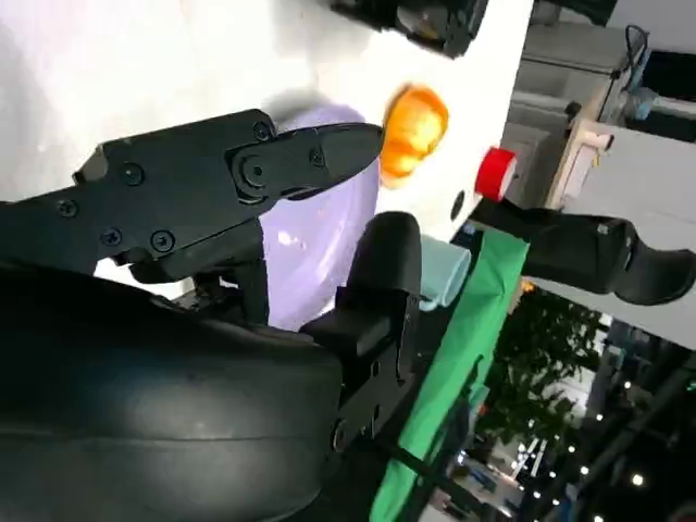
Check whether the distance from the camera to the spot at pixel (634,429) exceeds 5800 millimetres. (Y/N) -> N
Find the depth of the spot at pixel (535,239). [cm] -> 138.6 centimetres
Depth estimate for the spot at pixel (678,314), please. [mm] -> 2295 millimetres
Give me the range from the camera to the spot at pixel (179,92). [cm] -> 22.1 centimetres
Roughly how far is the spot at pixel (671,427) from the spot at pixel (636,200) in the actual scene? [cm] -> 334.5 centimetres
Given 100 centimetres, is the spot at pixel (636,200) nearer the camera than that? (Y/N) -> N
